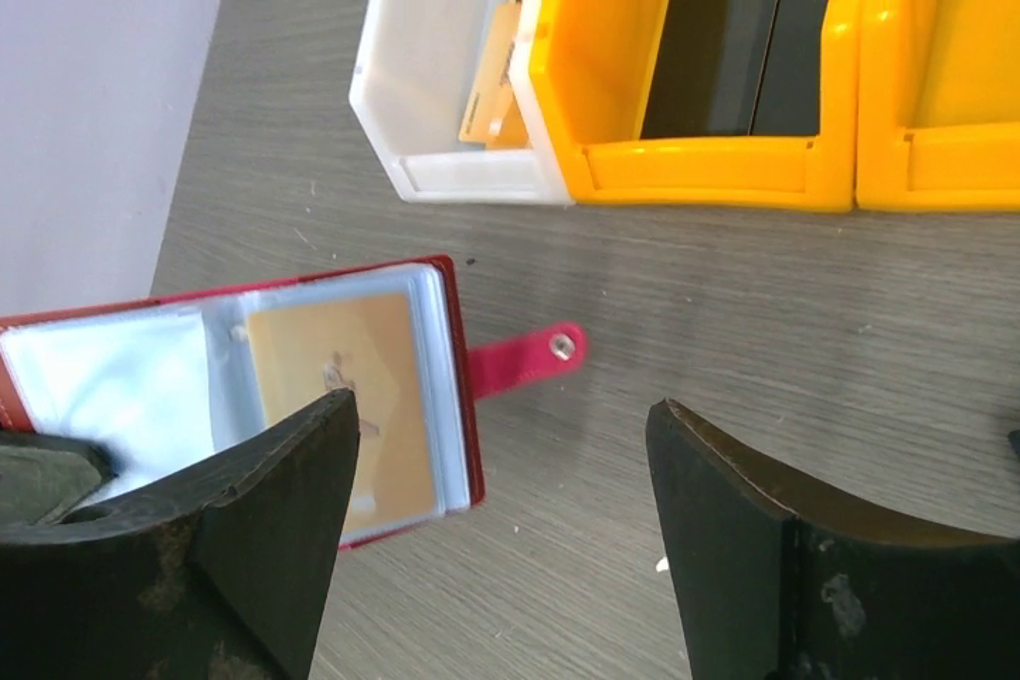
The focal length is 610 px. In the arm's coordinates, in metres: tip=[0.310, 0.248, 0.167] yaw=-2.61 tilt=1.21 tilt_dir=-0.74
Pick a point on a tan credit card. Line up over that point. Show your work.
Tan credit card: pixel (335, 354)
Going straight down, the gripper lands at: (715, 443)
Error right in the image ≈ -0.079 m
Error up in the image ≈ 0.025 m
Image right, in the arm's axes = (cos(yaw), sin(yaw)) = (cos(-2.61), sin(-2.61)) = (-0.862, -0.507)
Image up, in the arm's axes = (-sin(yaw), cos(yaw)) = (0.507, -0.862)
Move = error right * image right + error up * image up = -0.079 * (-0.862, -0.507) + 0.025 * (0.507, -0.862) = (0.081, 0.019) m
Target = tip + move = (0.310, 0.248) + (0.081, 0.019) = (0.391, 0.267) m
Length of the move = sqrt(0.081^2 + 0.019^2) = 0.083 m
Lined up already (within 0.02 m)? 0.083 >= 0.02, so no
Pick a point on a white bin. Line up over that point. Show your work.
White bin: pixel (427, 135)
Going straight down, the gripper lands at: (715, 443)
Error right in the image ≈ -0.144 m
Error up in the image ≈ 0.180 m
Image right, in the arm's axes = (cos(yaw), sin(yaw)) = (cos(-2.61), sin(-2.61)) = (-0.862, -0.507)
Image up, in the arm's axes = (-sin(yaw), cos(yaw)) = (0.507, -0.862)
Move = error right * image right + error up * image up = -0.144 * (-0.862, -0.507) + 0.180 * (0.507, -0.862) = (0.215, -0.082) m
Target = tip + move = (0.310, 0.248) + (0.215, -0.082) = (0.525, 0.166) m
Length of the move = sqrt(0.215^2 + (-0.082)^2) = 0.230 m
Lined up already (within 0.02 m)? 0.230 >= 0.02, so no
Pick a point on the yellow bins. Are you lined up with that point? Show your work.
Yellow bins: pixel (703, 170)
Going straight down, the gripper lands at: (715, 443)
Error right in the image ≈ 0.018 m
Error up in the image ≈ 0.103 m
Image right, in the arm's axes = (cos(yaw), sin(yaw)) = (cos(-2.61), sin(-2.61)) = (-0.862, -0.507)
Image up, in the arm's axes = (-sin(yaw), cos(yaw)) = (0.507, -0.862)
Move = error right * image right + error up * image up = 0.018 * (-0.862, -0.507) + 0.103 * (0.507, -0.862) = (0.037, -0.098) m
Target = tip + move = (0.310, 0.248) + (0.037, -0.098) = (0.347, 0.150) m
Length of the move = sqrt(0.037^2 + (-0.098)^2) = 0.105 m
Lined up (within 0.02 m)? 0.105 >= 0.02, so no
